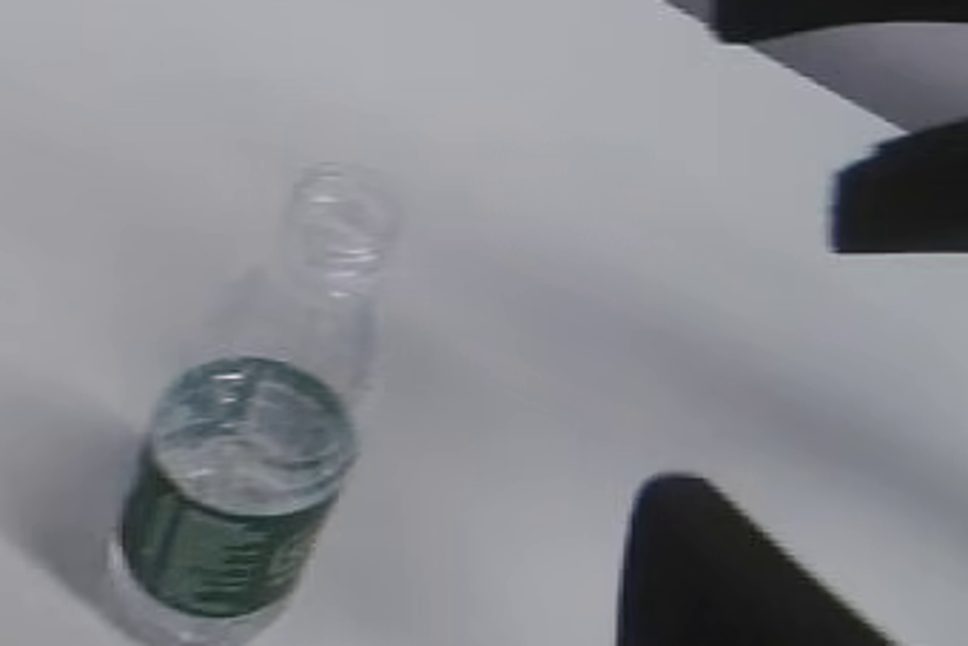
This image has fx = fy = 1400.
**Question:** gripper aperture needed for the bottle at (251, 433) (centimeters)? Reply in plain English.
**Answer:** The true width of the bottle at (251, 433) is 5.6 cm.

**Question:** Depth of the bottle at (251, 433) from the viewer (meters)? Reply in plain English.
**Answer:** The bottle at (251, 433) lies at roughly 0.396 m from the camera.

